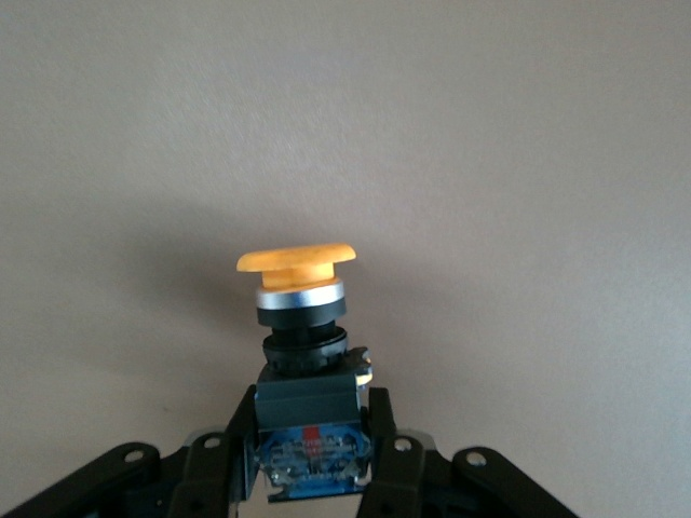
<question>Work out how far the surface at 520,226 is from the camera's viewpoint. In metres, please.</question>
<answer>It's 0.198 m away.</answer>
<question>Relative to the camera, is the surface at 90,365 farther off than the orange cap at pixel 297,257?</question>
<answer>yes</answer>
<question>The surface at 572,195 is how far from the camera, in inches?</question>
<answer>7.8 in from the camera.</answer>
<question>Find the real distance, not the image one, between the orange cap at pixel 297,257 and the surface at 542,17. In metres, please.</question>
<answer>Around 0.159 m.</answer>
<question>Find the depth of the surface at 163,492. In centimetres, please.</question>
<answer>It's about 10.5 cm away.</answer>
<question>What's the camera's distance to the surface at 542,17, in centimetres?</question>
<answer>It's 18.6 cm away.</answer>
